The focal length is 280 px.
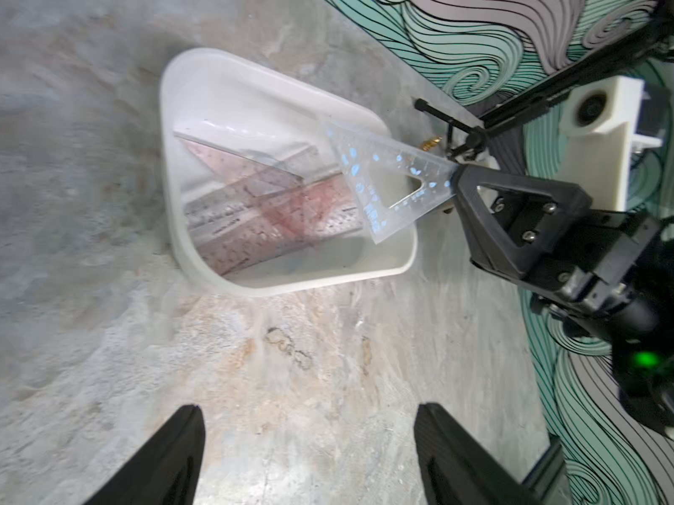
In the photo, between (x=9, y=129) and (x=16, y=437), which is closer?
(x=16, y=437)

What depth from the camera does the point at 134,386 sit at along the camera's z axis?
0.561 feet

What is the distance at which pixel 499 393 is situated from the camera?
0.528 m

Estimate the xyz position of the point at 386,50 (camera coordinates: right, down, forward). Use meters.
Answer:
(0.079, -0.317, 0.490)

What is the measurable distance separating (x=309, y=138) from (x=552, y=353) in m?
0.724

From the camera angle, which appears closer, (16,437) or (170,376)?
(16,437)

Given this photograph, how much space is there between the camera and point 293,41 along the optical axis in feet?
1.118

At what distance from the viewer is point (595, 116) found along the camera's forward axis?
0.731ft

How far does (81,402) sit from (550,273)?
0.304 meters

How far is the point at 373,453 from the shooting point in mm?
300

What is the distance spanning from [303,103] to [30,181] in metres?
0.208

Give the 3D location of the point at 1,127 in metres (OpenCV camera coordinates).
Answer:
(-0.200, -0.071, 0.151)

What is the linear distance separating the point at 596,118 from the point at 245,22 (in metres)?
0.322

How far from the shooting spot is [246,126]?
26.0 cm

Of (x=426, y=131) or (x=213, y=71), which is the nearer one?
(x=213, y=71)

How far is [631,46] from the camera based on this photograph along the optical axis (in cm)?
61.9

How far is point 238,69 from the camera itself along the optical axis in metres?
0.207
